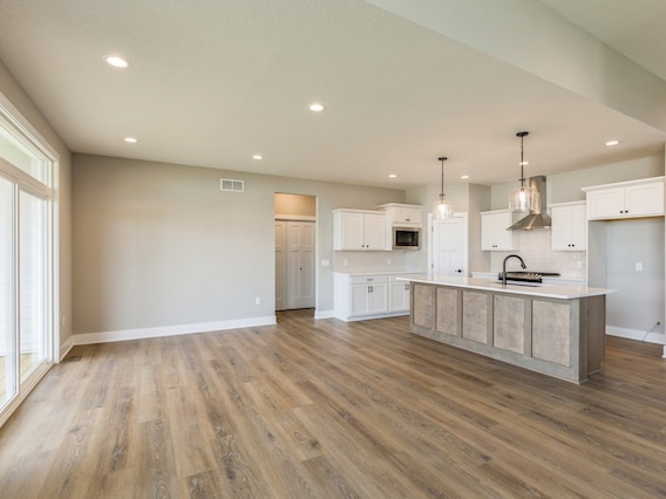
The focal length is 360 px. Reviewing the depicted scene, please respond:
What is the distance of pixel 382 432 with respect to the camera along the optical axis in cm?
258

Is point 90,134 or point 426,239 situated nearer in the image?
point 90,134

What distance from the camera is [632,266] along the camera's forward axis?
16.8 ft

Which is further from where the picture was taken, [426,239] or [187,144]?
[426,239]

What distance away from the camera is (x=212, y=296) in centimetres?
595

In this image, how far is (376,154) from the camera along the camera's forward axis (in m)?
4.96

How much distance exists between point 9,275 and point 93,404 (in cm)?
126

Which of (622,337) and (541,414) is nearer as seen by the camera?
(541,414)

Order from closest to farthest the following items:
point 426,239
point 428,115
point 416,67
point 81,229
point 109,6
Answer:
point 109,6, point 416,67, point 428,115, point 81,229, point 426,239

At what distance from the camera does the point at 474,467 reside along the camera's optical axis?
2.14 metres

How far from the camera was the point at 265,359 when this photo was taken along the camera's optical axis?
14.4ft

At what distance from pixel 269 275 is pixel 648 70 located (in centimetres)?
570

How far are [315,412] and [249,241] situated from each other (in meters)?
3.82

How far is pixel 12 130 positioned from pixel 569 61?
15.1 feet

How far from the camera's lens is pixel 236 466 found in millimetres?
2225

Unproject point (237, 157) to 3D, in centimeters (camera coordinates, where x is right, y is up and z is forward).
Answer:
(-137, 133, 527)

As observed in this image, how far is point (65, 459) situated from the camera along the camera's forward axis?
2.34 metres

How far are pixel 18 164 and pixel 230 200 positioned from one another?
3.02 m

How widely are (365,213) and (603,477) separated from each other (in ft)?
18.1

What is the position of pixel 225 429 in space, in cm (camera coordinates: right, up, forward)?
(-78, -132, 268)

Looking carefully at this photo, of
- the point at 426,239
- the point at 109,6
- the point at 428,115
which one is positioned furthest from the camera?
the point at 426,239

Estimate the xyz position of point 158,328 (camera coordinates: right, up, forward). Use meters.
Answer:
(-2.63, -1.20, 5.59)

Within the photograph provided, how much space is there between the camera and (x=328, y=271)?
702cm
